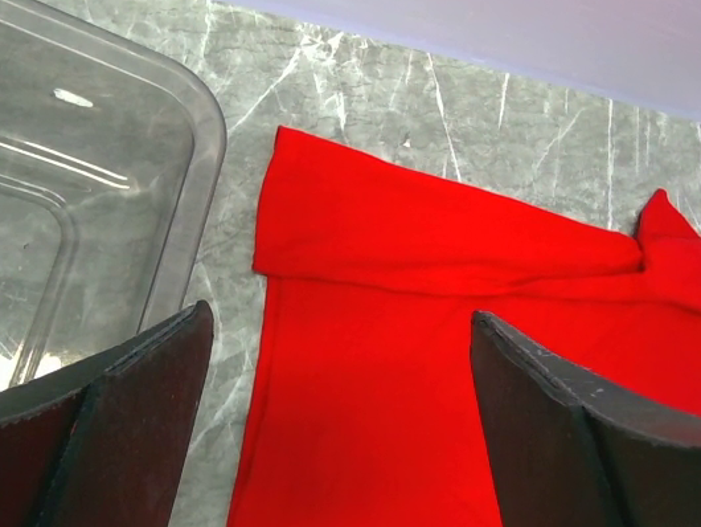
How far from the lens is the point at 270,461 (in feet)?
1.069

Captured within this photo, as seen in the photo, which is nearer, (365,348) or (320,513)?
(320,513)

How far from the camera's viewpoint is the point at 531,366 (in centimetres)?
10.0

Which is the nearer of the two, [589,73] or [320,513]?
[320,513]

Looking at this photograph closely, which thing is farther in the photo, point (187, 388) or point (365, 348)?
point (365, 348)

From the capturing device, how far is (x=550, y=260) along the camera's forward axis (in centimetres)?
45.6

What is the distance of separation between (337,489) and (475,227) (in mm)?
230

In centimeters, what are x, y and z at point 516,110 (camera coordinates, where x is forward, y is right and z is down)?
(49.4, 16.0, -14.7)

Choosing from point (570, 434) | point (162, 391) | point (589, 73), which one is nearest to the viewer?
point (570, 434)

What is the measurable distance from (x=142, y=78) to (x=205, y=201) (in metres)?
0.069

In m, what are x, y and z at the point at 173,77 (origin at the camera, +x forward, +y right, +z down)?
(0.262, -0.089, -0.094)

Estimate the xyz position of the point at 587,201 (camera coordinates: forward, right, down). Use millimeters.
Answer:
(509, 237, -61)

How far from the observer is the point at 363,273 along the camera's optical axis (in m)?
0.378

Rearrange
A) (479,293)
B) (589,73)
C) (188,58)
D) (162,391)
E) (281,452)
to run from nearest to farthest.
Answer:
(162,391), (281,452), (188,58), (479,293), (589,73)

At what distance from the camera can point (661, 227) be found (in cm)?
53.9

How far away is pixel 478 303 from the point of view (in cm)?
42.0

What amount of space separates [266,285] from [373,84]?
0.641 feet

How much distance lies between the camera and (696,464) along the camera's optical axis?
0.049 m

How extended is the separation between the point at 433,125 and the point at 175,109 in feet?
0.801

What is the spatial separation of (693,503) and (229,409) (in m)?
0.301

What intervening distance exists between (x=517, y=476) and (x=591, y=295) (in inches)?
16.03

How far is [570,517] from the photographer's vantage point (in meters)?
0.078

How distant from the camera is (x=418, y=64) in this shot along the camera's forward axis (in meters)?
0.454
